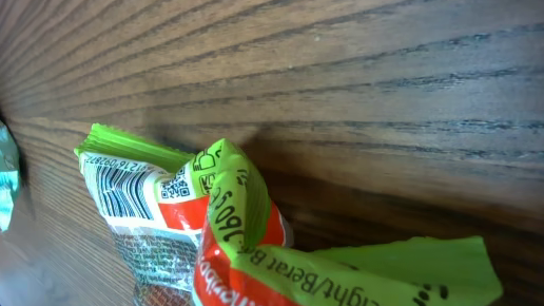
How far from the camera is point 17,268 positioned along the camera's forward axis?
418 mm

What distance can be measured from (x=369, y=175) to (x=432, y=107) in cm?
2.2

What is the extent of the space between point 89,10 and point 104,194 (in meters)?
0.094

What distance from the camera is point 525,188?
2.66 inches

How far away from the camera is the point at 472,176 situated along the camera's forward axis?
0.238ft

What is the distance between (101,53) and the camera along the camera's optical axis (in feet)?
0.479

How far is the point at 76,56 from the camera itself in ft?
0.529

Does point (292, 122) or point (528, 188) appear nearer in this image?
point (528, 188)

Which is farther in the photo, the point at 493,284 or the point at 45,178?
the point at 45,178

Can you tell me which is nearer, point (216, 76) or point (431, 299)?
point (431, 299)

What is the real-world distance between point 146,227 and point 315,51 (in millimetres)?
64

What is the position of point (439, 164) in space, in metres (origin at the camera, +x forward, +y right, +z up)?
(0.076, 0.035, -0.002)

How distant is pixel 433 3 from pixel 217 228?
0.198ft

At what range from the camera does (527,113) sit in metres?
0.065

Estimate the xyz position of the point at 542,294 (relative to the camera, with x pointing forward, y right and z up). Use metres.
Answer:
(0.070, 0.053, -0.028)

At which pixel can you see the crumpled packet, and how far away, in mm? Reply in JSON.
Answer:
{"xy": [331, 281], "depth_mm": 61}

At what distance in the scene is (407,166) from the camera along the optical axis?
8.0cm

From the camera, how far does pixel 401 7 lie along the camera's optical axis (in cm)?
7.2
